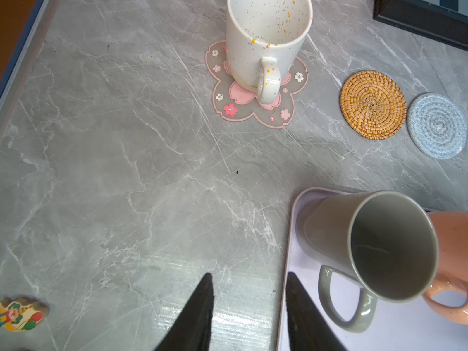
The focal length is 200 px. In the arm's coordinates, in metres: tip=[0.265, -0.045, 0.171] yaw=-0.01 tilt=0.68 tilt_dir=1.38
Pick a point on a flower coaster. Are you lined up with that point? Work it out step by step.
Flower coaster: pixel (236, 105)
Where the gripper would land if lowered straight down: (229, 242)
Offset right in the picture ~ 0.007 m
Offset up in the picture ~ 0.175 m
Picture right, in the arm's axes = (cos(yaw), sin(yaw)) = (cos(-0.01), sin(-0.01)) = (1.000, -0.010)
Picture up, in the arm's axes = (-sin(yaw), cos(yaw)) = (0.010, 1.000)
Move = offset right * picture right + offset up * picture up = 0.007 * (1.000, -0.010) + 0.175 * (0.010, 1.000) = (0.009, 0.175) m
Goal = tip + move = (0.265, -0.045) + (0.009, 0.175) = (0.274, 0.130) m
Length of the move = sqrt(0.009**2 + 0.175**2) = 0.175 m
Lined up (within 0.02 m)? 0.175 >= 0.02, so no
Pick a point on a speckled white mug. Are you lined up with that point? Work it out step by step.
Speckled white mug: pixel (267, 26)
Where the gripper would land if lowered straight down: (229, 242)
Offset right in the picture ~ 0.045 m
Offset up in the picture ~ 0.266 m
Picture right, in the arm's axes = (cos(yaw), sin(yaw)) = (cos(-0.01), sin(-0.01)) = (1.000, -0.010)
Picture up, in the arm's axes = (-sin(yaw), cos(yaw)) = (0.010, 1.000)
Move = offset right * picture right + offset up * picture up = 0.045 * (1.000, -0.010) + 0.266 * (0.010, 1.000) = (0.048, 0.266) m
Goal = tip + move = (0.265, -0.045) + (0.048, 0.266) = (0.313, 0.221) m
Length of the move = sqrt(0.048**2 + 0.266**2) = 0.270 m
Lined up (within 0.02 m)? 0.270 >= 0.02, so no
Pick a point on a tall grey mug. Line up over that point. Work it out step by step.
Tall grey mug: pixel (368, 234)
Where the gripper would land if lowered straight down: (229, 242)
Offset right in the picture ~ 0.160 m
Offset up in the picture ~ 0.010 m
Picture right, in the arm's axes = (cos(yaw), sin(yaw)) = (cos(-0.01), sin(-0.01)) = (1.000, -0.010)
Picture up, in the arm's axes = (-sin(yaw), cos(yaw)) = (0.010, 1.000)
Move = offset right * picture right + offset up * picture up = 0.160 * (1.000, -0.010) + 0.010 * (0.010, 1.000) = (0.160, 0.008) m
Goal = tip + move = (0.265, -0.045) + (0.160, 0.008) = (0.425, -0.037) m
Length of the move = sqrt(0.160**2 + 0.008**2) = 0.160 m
Lined up already (within 0.02 m)? 0.160 >= 0.02, so no
